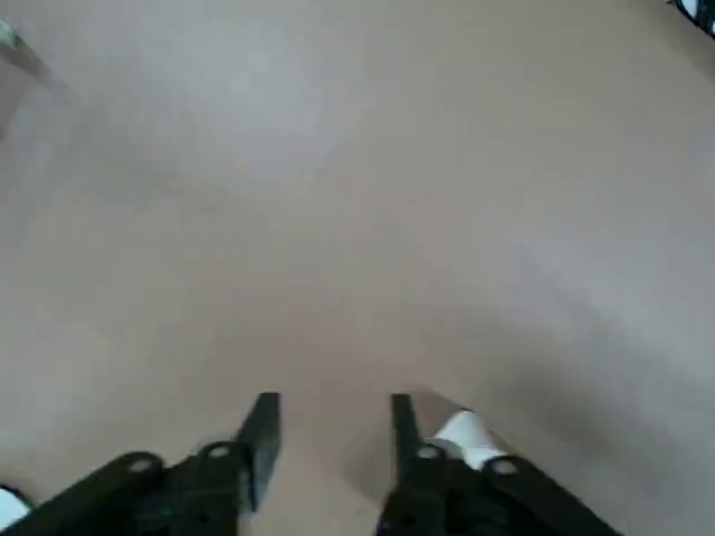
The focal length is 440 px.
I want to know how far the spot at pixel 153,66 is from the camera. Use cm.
48.9

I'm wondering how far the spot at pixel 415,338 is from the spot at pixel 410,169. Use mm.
199

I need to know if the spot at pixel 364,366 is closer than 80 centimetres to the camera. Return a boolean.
True

